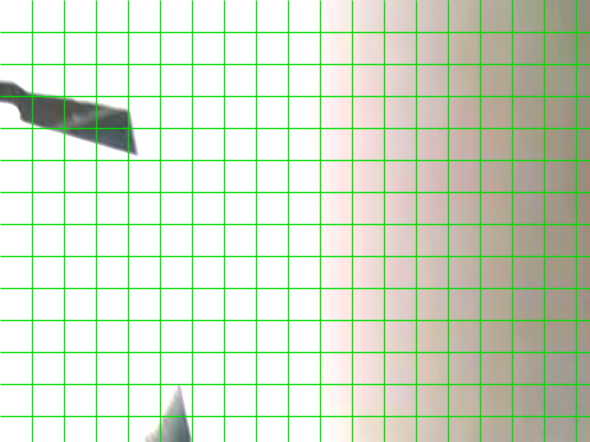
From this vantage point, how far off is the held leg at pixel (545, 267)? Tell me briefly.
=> Roughly 4.8 cm from the viewpoint.
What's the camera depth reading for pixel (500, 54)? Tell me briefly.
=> Approximately 4.5 cm.
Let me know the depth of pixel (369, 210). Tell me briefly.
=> Estimated at 5.0 cm.
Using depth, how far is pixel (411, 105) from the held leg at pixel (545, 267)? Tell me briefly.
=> That's roughly 1.3 cm.
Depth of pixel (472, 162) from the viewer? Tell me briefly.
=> It's about 4.7 cm away.
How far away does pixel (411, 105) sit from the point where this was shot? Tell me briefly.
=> Estimated at 4.7 cm.
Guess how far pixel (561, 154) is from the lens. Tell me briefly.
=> The camera is 4.5 cm from pixel (561, 154).
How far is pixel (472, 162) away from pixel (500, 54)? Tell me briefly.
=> That's roughly 0.7 cm.
